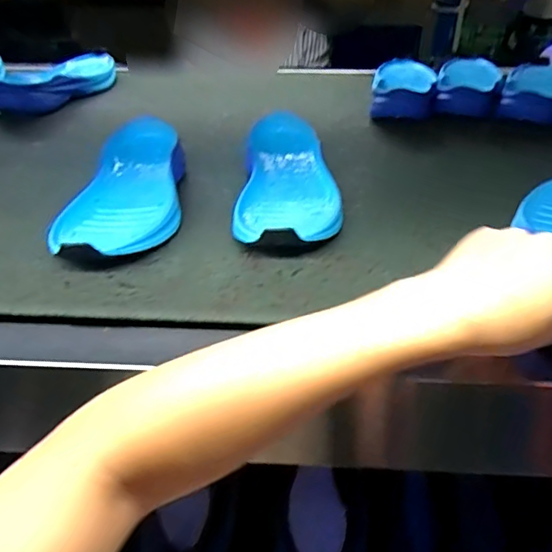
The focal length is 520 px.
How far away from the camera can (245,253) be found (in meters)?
0.46

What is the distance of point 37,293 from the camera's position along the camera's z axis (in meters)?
0.41

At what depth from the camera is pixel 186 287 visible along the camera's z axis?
0.42 m

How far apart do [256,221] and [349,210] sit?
0.11m

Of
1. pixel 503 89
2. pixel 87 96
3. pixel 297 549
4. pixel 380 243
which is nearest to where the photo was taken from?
pixel 380 243

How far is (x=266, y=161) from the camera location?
0.57m

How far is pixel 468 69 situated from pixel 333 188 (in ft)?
1.74

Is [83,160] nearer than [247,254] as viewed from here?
No

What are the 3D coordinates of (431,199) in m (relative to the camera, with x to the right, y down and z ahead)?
(0.180, -0.086, 0.605)

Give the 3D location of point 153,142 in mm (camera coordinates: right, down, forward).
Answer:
(-138, -148, 612)

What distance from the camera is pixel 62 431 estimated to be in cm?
25.7

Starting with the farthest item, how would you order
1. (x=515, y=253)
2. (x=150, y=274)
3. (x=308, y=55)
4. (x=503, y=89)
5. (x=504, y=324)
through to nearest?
(x=308, y=55) > (x=503, y=89) > (x=150, y=274) > (x=515, y=253) > (x=504, y=324)

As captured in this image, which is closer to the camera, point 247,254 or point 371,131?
point 247,254

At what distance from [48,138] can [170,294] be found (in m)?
0.50

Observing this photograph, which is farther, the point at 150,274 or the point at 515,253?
the point at 150,274

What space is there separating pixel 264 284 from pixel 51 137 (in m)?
0.53

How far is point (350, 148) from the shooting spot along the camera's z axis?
666 mm

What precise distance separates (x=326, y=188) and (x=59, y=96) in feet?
1.73

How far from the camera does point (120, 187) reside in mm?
532

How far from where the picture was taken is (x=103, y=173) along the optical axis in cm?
54.5

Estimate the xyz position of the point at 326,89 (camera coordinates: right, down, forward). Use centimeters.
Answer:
(8.3, -29.7, 87.3)

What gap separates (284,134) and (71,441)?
17.89 inches

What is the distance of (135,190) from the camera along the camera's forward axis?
53.0 centimetres
